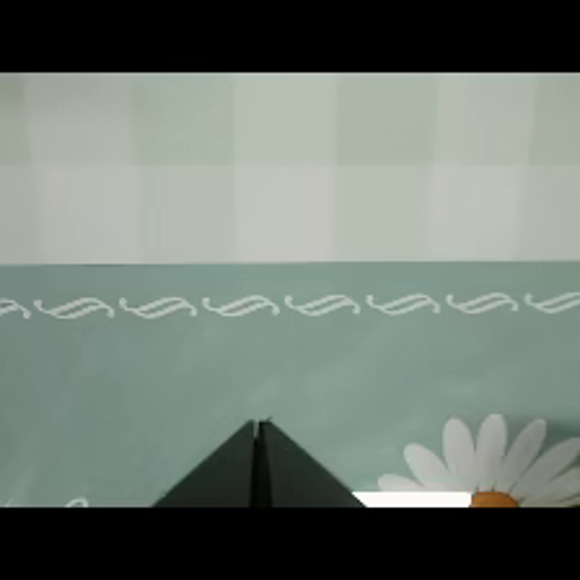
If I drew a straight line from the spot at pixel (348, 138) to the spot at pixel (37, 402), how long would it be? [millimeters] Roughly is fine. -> 186 millimetres
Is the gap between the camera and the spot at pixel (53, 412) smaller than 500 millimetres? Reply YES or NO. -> YES
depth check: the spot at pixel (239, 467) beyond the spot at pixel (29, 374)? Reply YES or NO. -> NO
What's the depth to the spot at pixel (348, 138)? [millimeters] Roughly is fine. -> 253 millimetres
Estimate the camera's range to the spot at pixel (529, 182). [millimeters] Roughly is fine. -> 265 millimetres
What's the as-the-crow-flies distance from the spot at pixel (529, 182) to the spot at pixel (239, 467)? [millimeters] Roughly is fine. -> 196 millimetres
